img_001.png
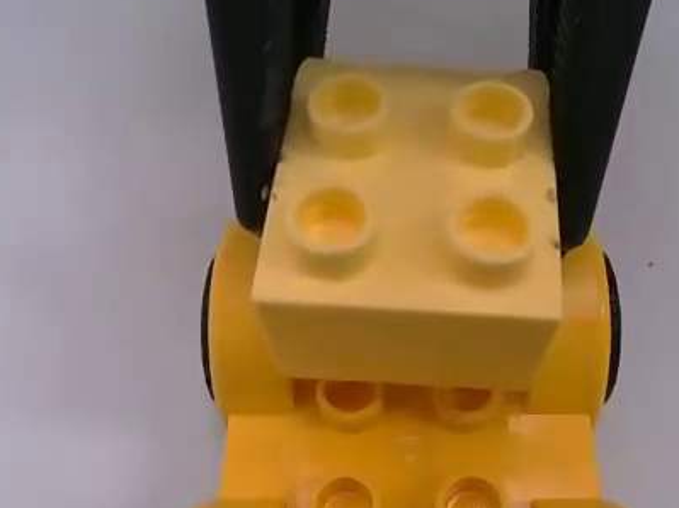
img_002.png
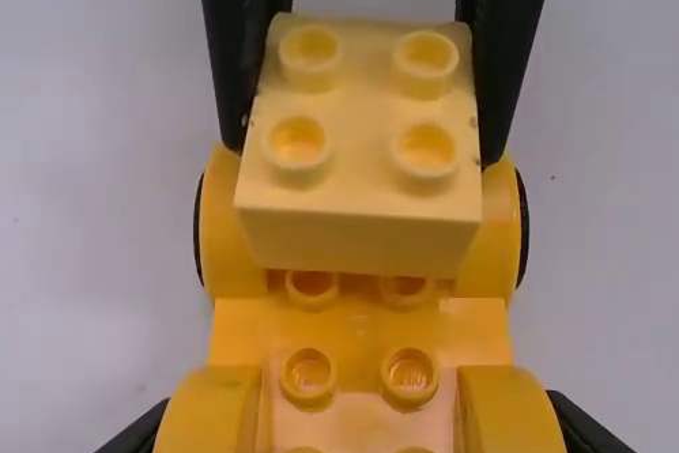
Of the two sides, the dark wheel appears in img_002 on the right.
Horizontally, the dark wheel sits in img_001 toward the right.
